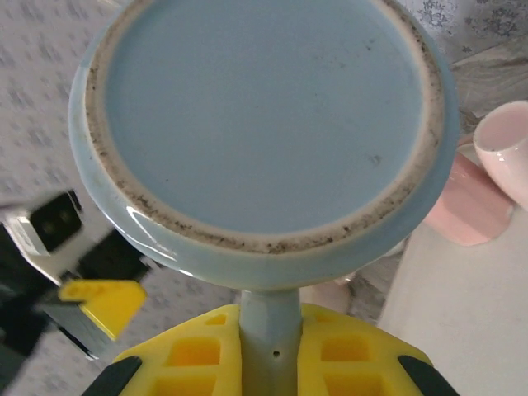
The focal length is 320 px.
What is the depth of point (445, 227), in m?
0.34
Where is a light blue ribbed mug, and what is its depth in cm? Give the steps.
Location: (265, 143)
Opposite edges: (142, 251), (422, 32)
Size in pixels = sqrt((422 - 142)^2 + (251 - 32)^2) = 355 px
Actual size ≈ 9.1 cm
Distance from the camera = focal length * actual size / size in pixels = 320 * 9.1 / 355 = 8.2 cm
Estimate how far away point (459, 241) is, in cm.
36.3
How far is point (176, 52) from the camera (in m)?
0.09
